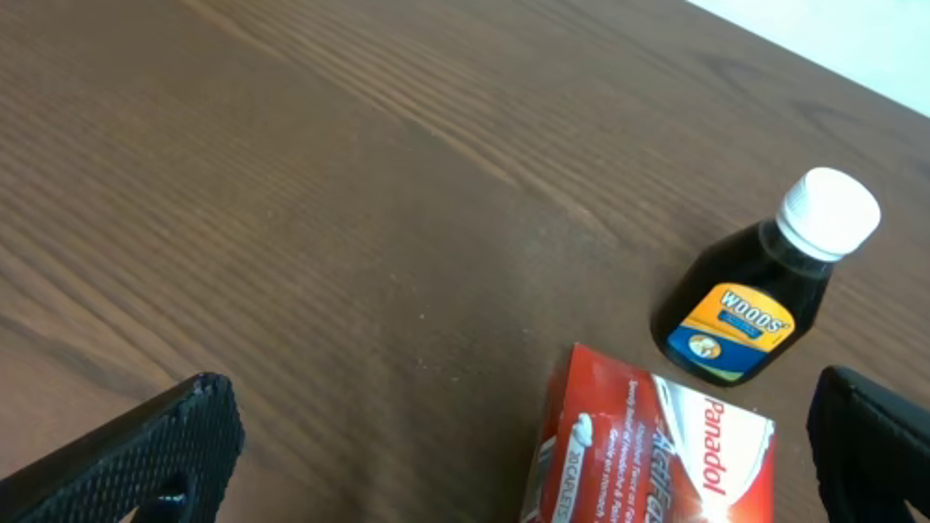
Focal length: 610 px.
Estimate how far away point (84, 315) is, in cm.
22.8
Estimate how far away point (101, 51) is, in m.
0.326
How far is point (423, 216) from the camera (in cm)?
30.7
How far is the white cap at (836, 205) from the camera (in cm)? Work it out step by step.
Physical size ≈ 3.4 cm
Edges: (796, 245), (860, 182)
Size in pixels = √((860 - 796)² + (245 - 182)²) = 90 px
Distance from the camera = focal length · physical size / size in pixels = 610 · 3.4 / 90 = 23.0 cm
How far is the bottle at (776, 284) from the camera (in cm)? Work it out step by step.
Physical size ≈ 4.7 cm
Edges: (734, 235), (810, 324)
Size in pixels = √((810 - 734)² + (324 - 235)²) = 117 px
Distance from the camera = focal length · physical size / size in pixels = 610 · 4.7 / 117 = 24.5 cm
